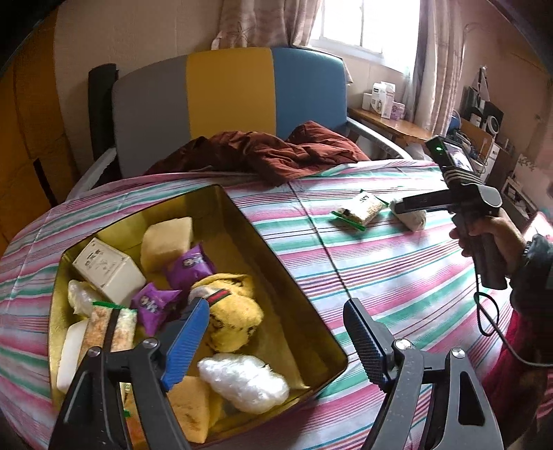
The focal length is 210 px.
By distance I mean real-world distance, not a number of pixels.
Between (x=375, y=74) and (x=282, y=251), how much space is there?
152.4 centimetres

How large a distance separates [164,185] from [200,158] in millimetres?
100

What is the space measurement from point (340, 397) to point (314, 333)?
0.069 meters

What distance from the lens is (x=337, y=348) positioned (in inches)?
5.41

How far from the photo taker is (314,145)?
0.442m

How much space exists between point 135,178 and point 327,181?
0.435 meters

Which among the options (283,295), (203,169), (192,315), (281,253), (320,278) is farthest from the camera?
(203,169)

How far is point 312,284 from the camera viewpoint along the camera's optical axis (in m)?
0.238

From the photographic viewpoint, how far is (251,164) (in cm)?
37.9

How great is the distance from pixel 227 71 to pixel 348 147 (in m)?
0.605

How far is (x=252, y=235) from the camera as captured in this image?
23.1cm

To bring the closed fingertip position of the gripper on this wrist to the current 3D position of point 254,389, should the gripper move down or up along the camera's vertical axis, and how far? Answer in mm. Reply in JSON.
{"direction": "down", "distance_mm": 67}

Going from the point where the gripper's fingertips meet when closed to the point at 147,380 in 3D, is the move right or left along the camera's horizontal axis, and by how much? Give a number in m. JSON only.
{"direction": "left", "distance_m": 0.043}

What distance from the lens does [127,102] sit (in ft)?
1.997

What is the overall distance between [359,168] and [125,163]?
96.4 centimetres

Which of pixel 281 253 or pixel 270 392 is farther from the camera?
pixel 281 253

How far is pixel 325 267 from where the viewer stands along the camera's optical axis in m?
0.258

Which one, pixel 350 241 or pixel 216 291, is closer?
pixel 216 291

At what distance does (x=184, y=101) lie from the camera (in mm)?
688

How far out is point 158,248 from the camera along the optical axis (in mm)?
226

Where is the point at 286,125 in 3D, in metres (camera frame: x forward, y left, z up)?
(0.850, -0.049, 0.525)

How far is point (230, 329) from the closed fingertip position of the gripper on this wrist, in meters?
0.049

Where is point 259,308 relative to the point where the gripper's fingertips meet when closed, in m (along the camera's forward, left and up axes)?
(0.046, 0.014, -0.022)

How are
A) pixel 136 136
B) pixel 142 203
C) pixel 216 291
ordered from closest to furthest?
pixel 216 291 < pixel 142 203 < pixel 136 136

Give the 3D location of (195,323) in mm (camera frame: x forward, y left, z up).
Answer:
(95, 40, -40)

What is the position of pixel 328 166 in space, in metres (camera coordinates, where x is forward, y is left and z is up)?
(0.431, -0.117, 0.165)

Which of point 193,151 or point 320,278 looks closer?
point 320,278
